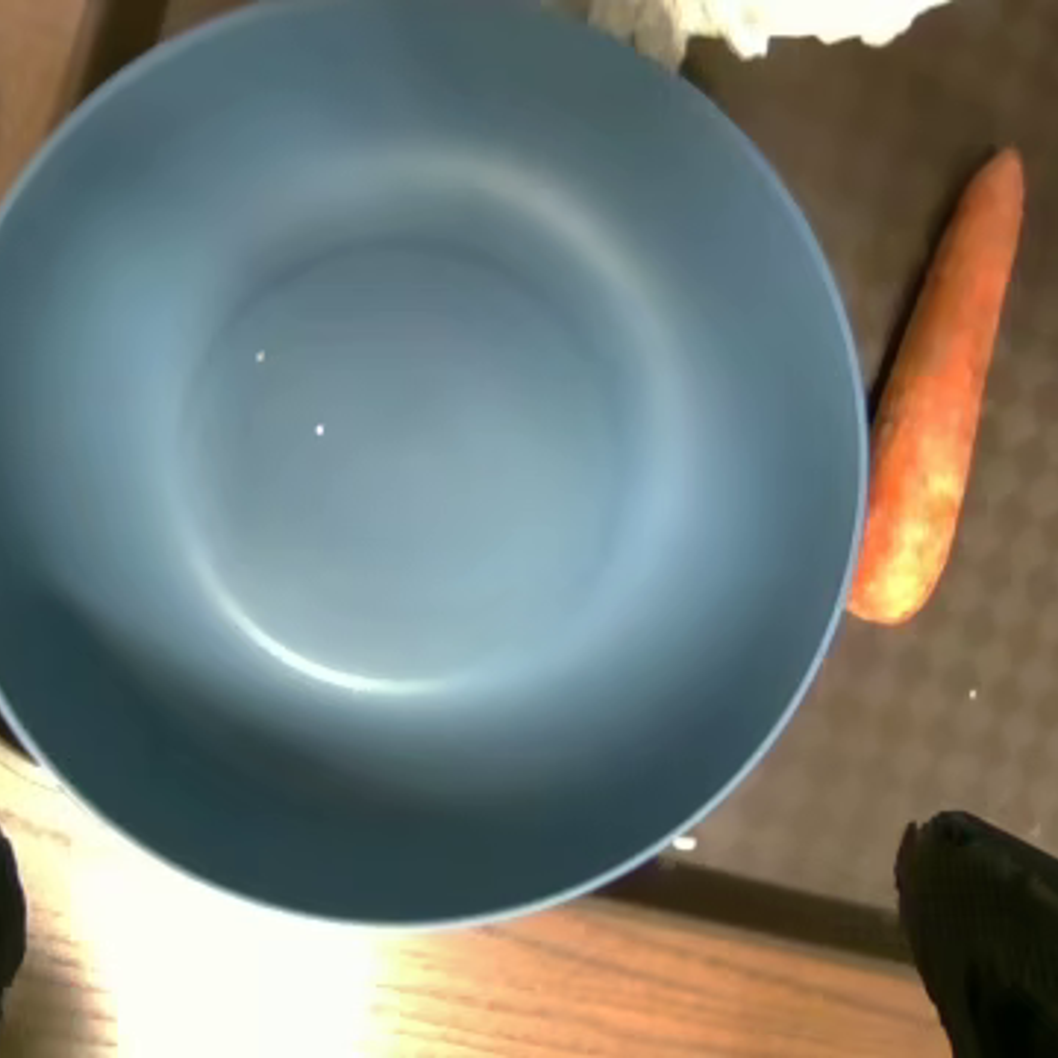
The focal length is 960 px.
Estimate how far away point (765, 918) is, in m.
0.283
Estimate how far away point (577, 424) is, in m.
0.255
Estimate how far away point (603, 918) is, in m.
0.275
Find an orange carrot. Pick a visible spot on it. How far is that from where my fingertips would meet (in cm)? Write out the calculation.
Where the fingertips would meet: at (444, 868), depth ≈ 9.5 cm
Orange carrot: at (927, 409), depth ≈ 25.2 cm
Ahead = object depth - fingertip depth = 25.2 - 9.5 = 15.7 cm
Right of the fingertips ≈ 12.6 cm
Down from the fingertips ≈ -6.6 cm
Total distance = √(ahead² + right² + down²) = √(15.7² + 12.6² + (-6.6)²) = 21.2 cm
